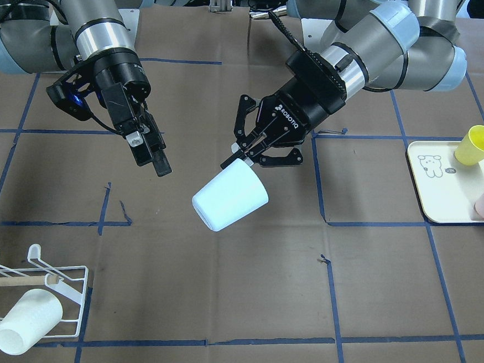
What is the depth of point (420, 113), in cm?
103.8
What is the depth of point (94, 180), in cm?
89.6
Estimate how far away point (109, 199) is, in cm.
87.1
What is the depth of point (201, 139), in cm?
95.7
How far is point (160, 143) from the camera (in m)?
0.581
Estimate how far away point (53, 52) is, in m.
0.636
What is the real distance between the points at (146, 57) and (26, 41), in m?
0.474
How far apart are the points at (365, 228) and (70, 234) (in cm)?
64.6
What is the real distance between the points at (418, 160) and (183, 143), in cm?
58.3
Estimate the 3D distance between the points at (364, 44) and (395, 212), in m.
0.499
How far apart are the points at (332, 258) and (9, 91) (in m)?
0.911
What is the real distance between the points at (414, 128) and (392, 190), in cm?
20.7
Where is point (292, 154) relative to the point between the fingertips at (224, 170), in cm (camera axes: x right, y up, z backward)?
9.3, 2.2, 1.1
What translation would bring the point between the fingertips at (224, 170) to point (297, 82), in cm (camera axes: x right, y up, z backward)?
9.9, 11.9, 1.9
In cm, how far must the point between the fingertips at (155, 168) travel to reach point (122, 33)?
20.0
